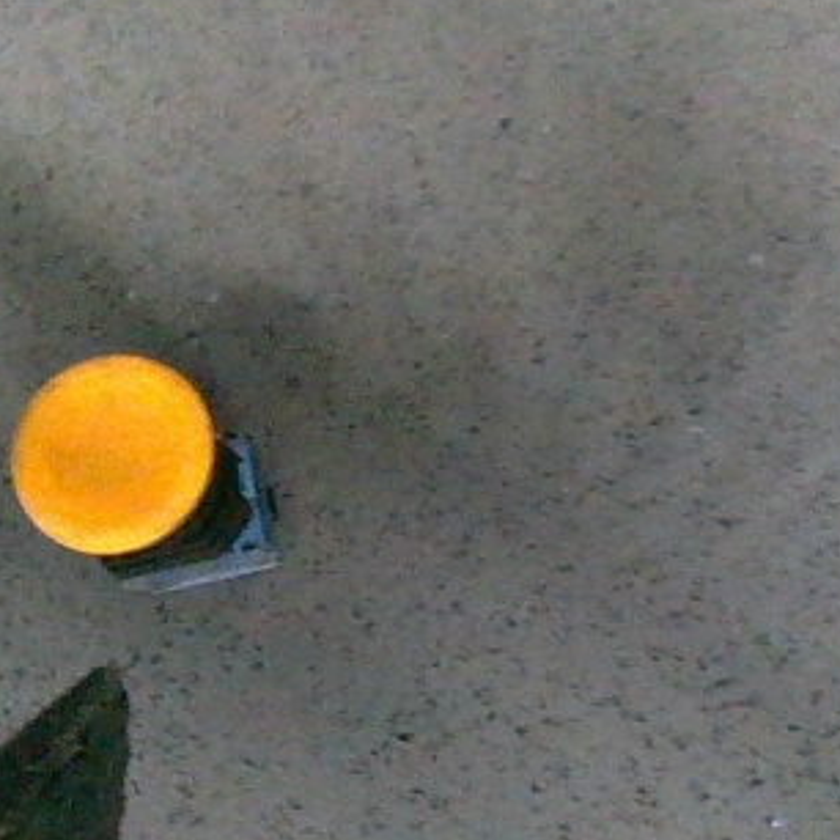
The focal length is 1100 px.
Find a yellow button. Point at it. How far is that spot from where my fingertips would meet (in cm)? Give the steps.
Where the fingertips would meet: pixel (523, 706), depth ≈ 10.0 cm
Yellow button: pixel (116, 440), depth ≈ 19.4 cm
Ahead = object depth − fingertip depth = 19.4 − 10.0 = 9.4 cm
Right of the fingertips ≈ -6.5 cm
Down from the fingertips ≈ -2.6 cm
Total distance = √(ahead² + right² + down²) = √(9.4² + (-6.5)² + (-2.6)²) = 11.7 cm
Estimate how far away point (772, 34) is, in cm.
28.7
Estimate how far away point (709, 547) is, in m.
0.253
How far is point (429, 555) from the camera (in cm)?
25.7
